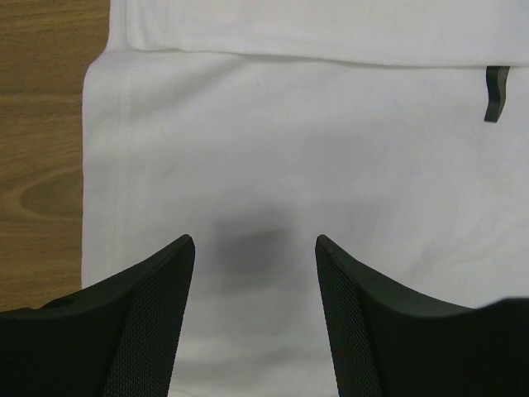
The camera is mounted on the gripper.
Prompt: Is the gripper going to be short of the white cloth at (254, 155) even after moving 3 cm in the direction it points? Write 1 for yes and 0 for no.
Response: 1

